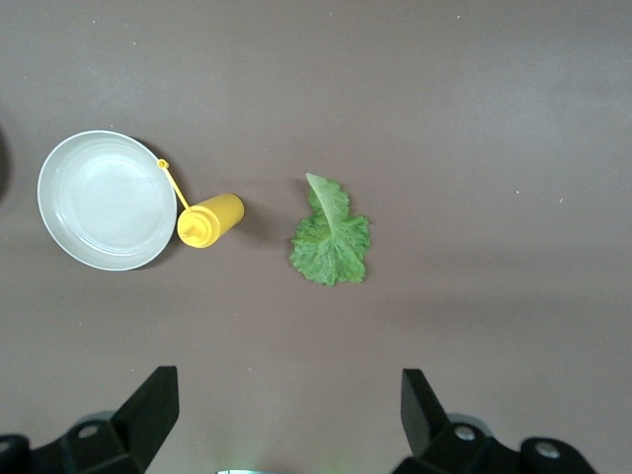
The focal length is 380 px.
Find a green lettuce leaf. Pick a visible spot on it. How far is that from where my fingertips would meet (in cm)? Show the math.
Where the fingertips would meet: pixel (293, 377), depth: about 16.4 cm
Green lettuce leaf: pixel (330, 238), depth: about 54.0 cm
Forward = object depth - fingertip depth = 54.0 - 16.4 = 37.6 cm
Right of the fingertips: about 2.8 cm
Down from the fingertips: about -6.0 cm
Distance = sqrt(forward^2 + right^2 + down^2) = sqrt(37.6^2 + 2.8^2 + (-6.0)^2) = 38.2 cm
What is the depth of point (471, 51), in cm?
50.4
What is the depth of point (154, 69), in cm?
51.8
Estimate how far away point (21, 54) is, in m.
0.518
